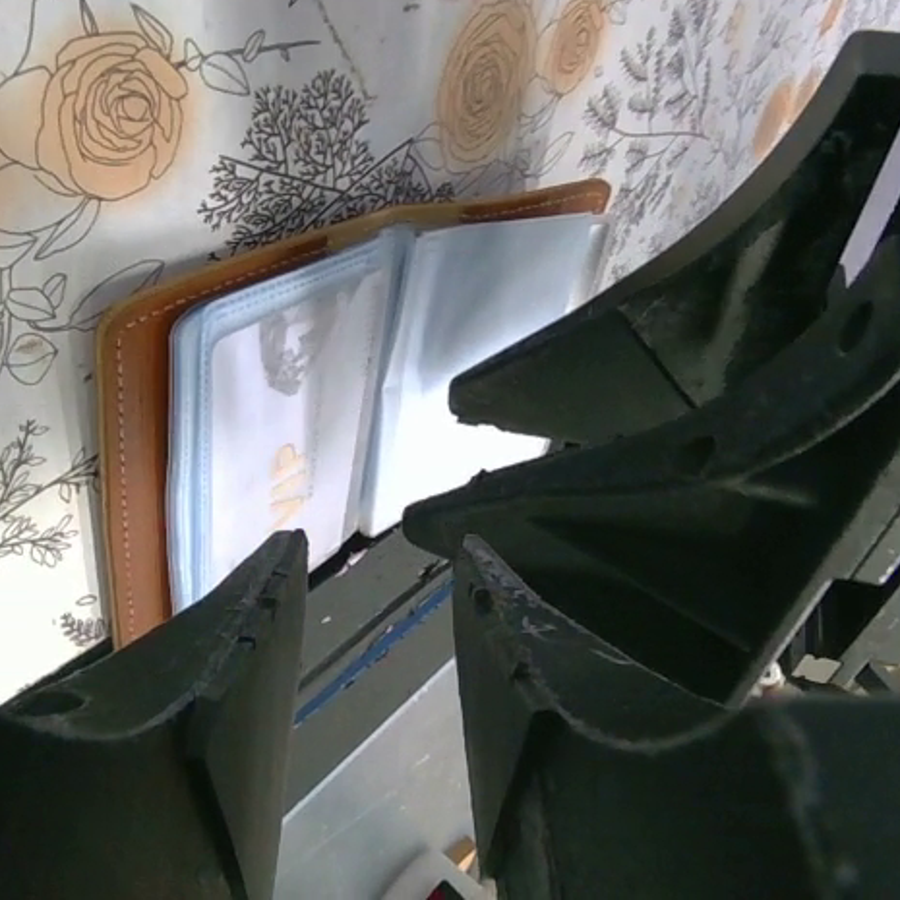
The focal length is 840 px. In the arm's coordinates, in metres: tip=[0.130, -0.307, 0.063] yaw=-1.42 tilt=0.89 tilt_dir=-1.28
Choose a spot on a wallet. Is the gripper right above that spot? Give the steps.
Wallet: pixel (134, 328)
Where the gripper would land: (195, 430)
Gap right in the picture ≈ -0.007 m
Gap up in the picture ≈ 0.028 m
Picture right, in the arm's axes = (cos(yaw), sin(yaw)) = (cos(-1.42), sin(-1.42)) = (0.150, -0.989)
Picture up, in the arm's axes = (-sin(yaw), cos(yaw)) = (0.989, 0.150)
Move = gap right * picture right + gap up * picture up = -0.007 * (0.150, -0.989) + 0.028 * (0.989, 0.150) = (0.027, 0.011) m
Target = tip + move = (0.130, -0.307) + (0.027, 0.011) = (0.157, -0.296) m
Length of the move = sqrt(0.027^2 + 0.011^2) = 0.029 m
Lined up (within 0.02 m)? 0.029 >= 0.02, so no
